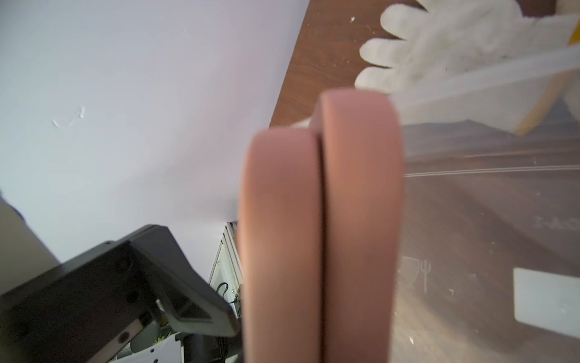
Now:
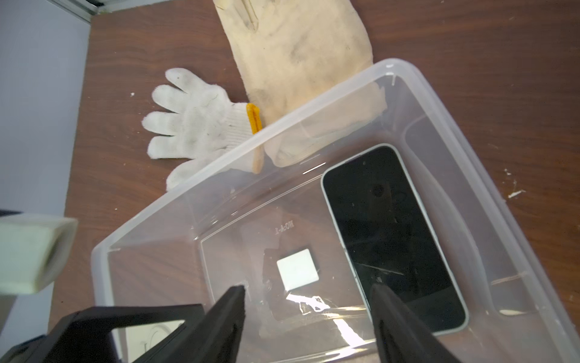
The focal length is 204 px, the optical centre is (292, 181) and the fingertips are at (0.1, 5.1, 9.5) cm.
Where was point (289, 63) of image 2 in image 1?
out of view
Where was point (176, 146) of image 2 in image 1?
[391, 81]
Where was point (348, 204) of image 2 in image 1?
out of view
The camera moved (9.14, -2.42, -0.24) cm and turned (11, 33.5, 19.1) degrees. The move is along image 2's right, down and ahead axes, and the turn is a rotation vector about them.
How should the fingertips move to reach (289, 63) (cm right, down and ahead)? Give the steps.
Same point in image 1: out of view, so can't triangulate
Depth by eye ≈ 21.0 cm
Right of the camera ≈ -0.3 cm
Down from the camera ≈ -11.4 cm
Offset = (right, down, depth) − fingertips = (-0.3, -11.4, 21.0) − (0.1, 5.1, 9.5) = (-0.4, -16.5, 11.5) cm
Between the fingers? no
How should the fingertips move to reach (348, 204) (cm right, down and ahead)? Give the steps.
Same point in image 1: out of view, so can't triangulate
Depth by eye ≈ 18.8 cm
Right of the camera = (x − centre x) × depth / focal length = (348 − 292) × 18.8 / 204 = 5.2 cm
Down from the camera = (y − centre y) × depth / focal length = (204 − 181) × 18.8 / 204 = 2.1 cm
Offset = (right, down, depth) − fingertips = (5.2, 2.1, 18.8) − (0.1, 5.1, 9.5) = (5.1, -3.0, 9.3) cm
Between the fingers? no
